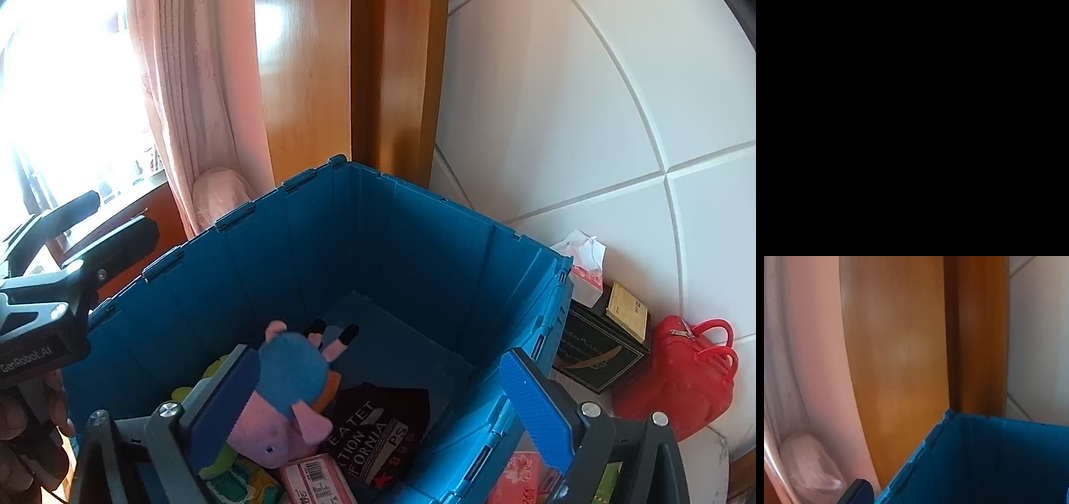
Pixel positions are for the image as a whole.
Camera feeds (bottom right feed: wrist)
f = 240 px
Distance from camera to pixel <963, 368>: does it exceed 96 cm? No.
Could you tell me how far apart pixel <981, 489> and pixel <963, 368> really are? Roughly 29.4 cm.
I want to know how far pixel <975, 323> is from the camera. Roughly 49.9 cm.
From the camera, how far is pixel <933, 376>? Roughly 53.5 cm.
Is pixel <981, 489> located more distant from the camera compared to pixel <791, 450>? No.
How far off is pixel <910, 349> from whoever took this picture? Roughly 54.0 cm.
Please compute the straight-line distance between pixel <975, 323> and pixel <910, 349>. Roughly 15.6 cm.
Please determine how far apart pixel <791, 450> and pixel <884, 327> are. Roughly 75.6 cm.
